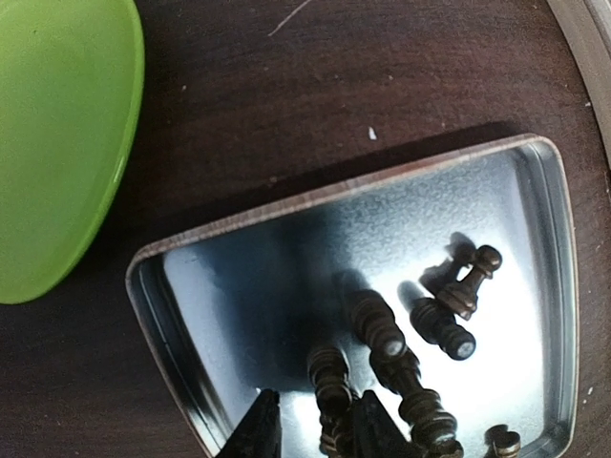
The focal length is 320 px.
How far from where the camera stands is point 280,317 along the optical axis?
0.113 metres

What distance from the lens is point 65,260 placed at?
0.297ft

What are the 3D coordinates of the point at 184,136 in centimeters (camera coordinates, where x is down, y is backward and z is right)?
(-3.7, -10.6, -4.7)

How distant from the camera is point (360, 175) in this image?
0.362 ft

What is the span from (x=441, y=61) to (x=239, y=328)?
0.425 feet

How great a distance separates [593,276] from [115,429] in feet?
0.810

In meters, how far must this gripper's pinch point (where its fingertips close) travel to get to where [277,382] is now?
0.027

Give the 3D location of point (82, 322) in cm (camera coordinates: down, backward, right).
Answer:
(3.6, -11.0, -9.9)

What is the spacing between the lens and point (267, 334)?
0.113 metres

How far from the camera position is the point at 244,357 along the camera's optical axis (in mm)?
114

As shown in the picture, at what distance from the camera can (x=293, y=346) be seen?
11.4cm

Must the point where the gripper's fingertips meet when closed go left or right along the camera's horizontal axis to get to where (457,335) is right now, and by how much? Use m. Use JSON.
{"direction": "right", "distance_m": 0.044}

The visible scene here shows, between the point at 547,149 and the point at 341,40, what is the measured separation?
91mm

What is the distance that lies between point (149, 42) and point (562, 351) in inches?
9.06

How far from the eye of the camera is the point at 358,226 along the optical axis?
0.111 meters

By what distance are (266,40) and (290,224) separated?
7.0 cm

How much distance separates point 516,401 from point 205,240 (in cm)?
15.8

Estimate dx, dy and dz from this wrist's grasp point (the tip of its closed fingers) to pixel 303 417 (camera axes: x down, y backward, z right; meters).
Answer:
(0.020, -0.024, -0.006)

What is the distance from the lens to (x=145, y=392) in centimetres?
11.4

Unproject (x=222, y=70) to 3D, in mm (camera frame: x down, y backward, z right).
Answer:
(-62, -105, -34)

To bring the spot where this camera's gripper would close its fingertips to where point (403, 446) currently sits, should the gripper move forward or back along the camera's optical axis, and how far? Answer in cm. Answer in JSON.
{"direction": "back", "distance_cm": 3.1}

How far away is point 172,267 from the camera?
0.109 metres
